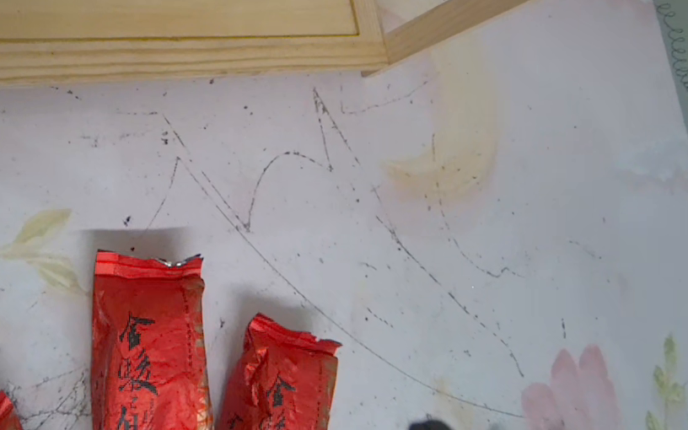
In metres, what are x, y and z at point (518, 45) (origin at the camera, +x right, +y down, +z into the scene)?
(0.134, -0.132, 0.512)

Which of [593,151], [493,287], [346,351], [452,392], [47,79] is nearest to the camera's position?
[47,79]

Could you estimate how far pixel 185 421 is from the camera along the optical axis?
0.859 feet

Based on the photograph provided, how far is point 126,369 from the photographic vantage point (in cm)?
24.5

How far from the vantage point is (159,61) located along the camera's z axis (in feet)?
0.89

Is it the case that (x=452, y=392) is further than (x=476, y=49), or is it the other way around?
(x=476, y=49)

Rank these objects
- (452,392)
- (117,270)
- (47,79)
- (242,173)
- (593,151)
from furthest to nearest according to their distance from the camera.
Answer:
(593,151) > (452,392) > (242,173) > (117,270) > (47,79)

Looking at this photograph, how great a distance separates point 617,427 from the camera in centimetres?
51.2

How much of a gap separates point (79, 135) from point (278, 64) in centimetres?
11.9

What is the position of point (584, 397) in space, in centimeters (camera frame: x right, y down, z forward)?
(15.9, 11.7, 49.3)

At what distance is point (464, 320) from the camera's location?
42.6cm

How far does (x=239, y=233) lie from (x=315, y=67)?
0.10 m

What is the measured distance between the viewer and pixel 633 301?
55.4cm

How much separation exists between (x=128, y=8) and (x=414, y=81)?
8.83 inches

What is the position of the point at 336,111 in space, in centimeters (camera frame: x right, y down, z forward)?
(-0.7, -6.3, 37.6)

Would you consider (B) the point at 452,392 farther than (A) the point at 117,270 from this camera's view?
Yes

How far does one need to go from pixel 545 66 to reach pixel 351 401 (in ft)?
1.05

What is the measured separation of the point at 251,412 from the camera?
0.29 meters

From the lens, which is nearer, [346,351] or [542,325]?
[346,351]

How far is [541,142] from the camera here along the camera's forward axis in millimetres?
510

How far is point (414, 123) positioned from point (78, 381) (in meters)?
0.27

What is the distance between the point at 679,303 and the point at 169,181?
477 mm

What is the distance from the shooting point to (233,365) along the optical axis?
31.2 centimetres
